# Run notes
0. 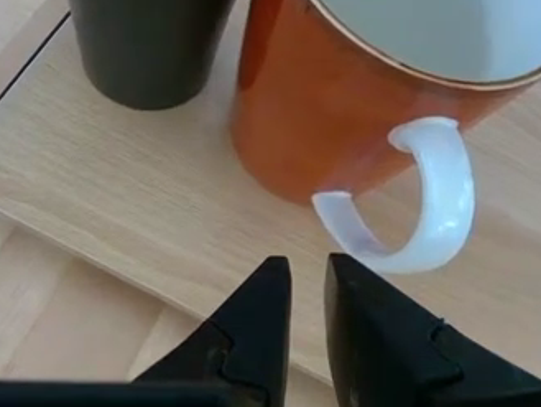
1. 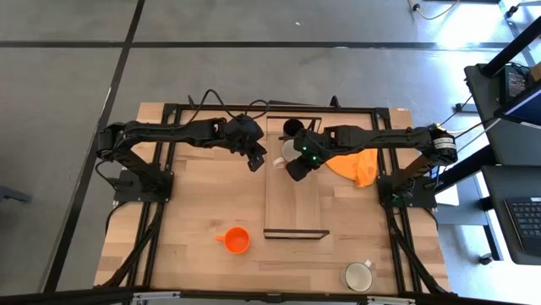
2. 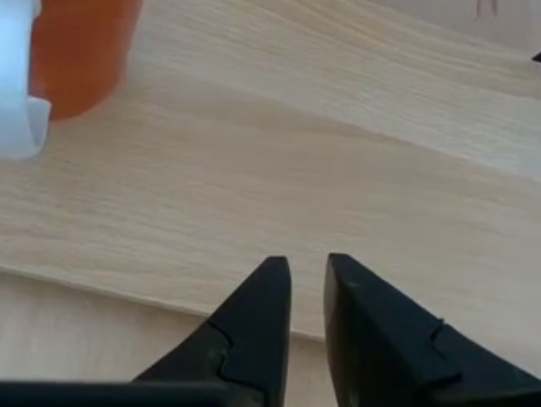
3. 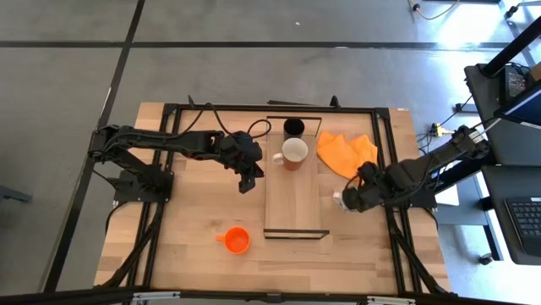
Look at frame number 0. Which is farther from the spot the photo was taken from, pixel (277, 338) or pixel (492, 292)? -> pixel (492, 292)
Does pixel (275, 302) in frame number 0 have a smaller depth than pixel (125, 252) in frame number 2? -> yes
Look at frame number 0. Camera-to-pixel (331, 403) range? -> approximately 10.2 inches
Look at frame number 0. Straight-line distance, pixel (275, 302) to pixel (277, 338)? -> approximately 0.5 inches
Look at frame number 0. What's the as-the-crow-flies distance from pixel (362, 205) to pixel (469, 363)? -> approximately 7.4 inches
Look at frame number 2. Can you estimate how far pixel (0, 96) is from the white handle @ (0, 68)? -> approximately 0.3 inches
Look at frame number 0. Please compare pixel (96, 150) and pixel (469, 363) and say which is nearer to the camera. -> pixel (469, 363)
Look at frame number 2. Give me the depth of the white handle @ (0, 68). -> approximately 5.2 inches
